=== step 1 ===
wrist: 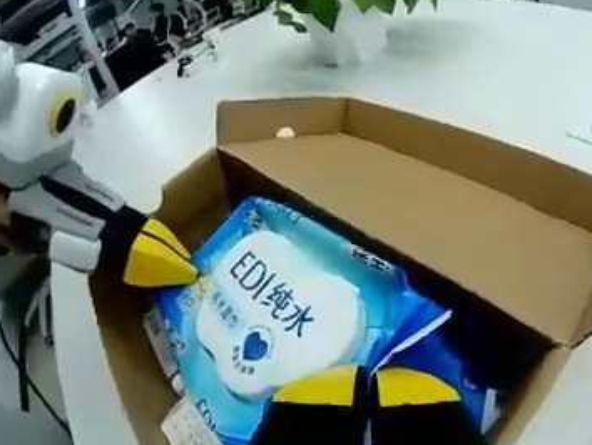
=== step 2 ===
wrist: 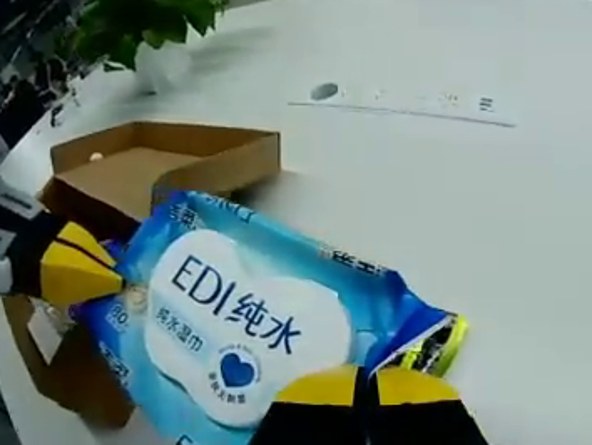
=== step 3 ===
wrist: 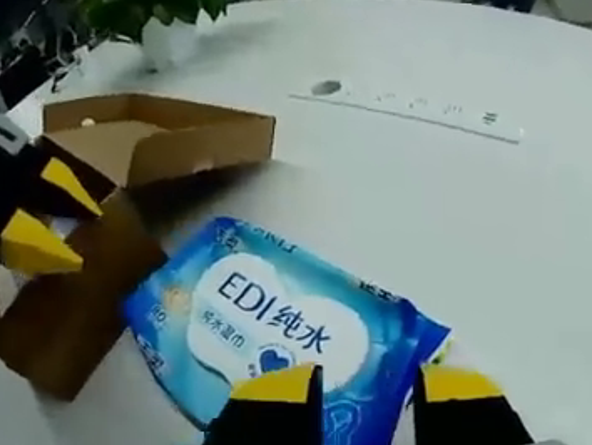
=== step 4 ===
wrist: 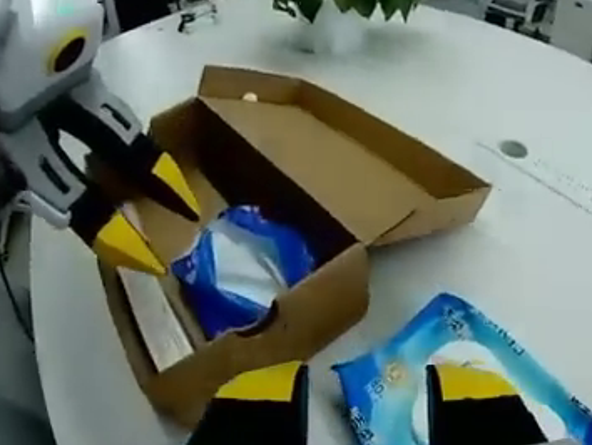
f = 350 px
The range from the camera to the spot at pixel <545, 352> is 207 millimetres.
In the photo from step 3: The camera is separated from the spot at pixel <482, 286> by 204 millimetres.
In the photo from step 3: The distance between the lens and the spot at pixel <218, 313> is 196 millimetres.
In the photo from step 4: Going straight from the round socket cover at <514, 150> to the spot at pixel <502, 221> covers 141 millimetres.
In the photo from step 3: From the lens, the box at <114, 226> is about 223 millimetres away.
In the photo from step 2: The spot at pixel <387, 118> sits 371 millimetres from the camera.
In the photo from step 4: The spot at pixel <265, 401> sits 85 millimetres from the camera.
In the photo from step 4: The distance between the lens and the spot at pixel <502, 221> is 304 millimetres.
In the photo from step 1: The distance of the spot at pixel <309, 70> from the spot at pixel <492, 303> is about 602 millimetres.
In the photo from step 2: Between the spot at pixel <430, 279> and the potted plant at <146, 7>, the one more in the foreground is the spot at pixel <430, 279>.
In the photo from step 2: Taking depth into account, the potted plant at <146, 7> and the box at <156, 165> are 390 millimetres apart.
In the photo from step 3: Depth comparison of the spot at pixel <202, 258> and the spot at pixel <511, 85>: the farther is the spot at pixel <511, 85>.
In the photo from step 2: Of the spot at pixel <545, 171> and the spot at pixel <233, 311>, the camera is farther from the spot at pixel <545, 171>.
